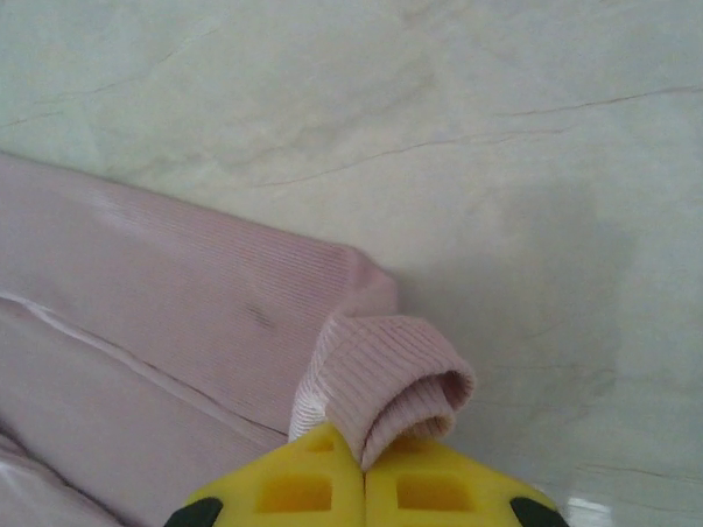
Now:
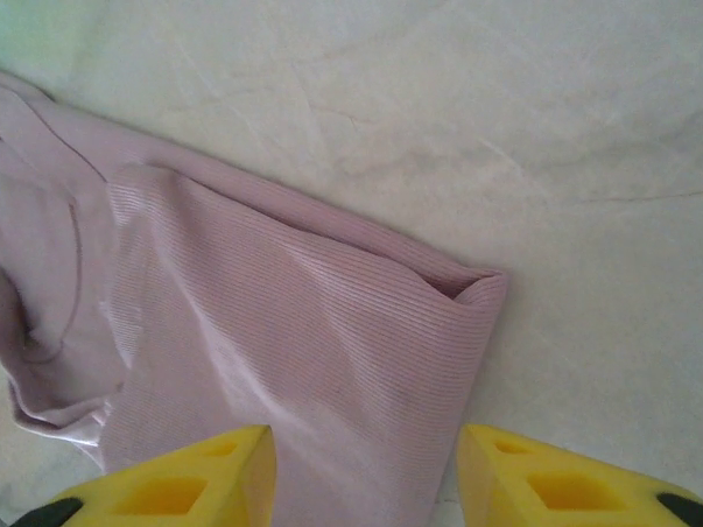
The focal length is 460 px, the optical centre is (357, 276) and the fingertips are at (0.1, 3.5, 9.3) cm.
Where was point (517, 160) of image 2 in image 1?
[217, 160]
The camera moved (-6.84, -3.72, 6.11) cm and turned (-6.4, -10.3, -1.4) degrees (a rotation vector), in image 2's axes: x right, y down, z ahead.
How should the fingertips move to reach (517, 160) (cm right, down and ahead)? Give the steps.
Same point in image 1: (217, 160)
Lens distortion: small
Without the rotation = (217, 160) rotated by (6.4, 10.3, 1.4) degrees = (304, 106)
Disparity in x = 304 - 517 = -213 px
Pixels from centre = 304 - 357 = -53 px
Depth = (focal length · move right - pixels from centre · move ahead) / disparity = (460 · (-6.84) - (-53) · 6.11) / (-213) = (-3146.4 - (-323.83)) / (-213) = -2822.57 / (-213) = 13.3 cm
Right of the camera = (x - centre x) · depth / focal length = (517 - 357) · 13.3 / 460 = 4.6 cm
Down from the camera = (y - centre y) · depth / focal length = (160 - 276) · 13.3 / 460 = -3.4 cm
Offset = (right, down, depth) - fingertips = (4.6, -3.4, 13.3) - (0.1, 3.5, 9.3) = (4.5, -6.9, 4.0) cm
Between the fingers? no
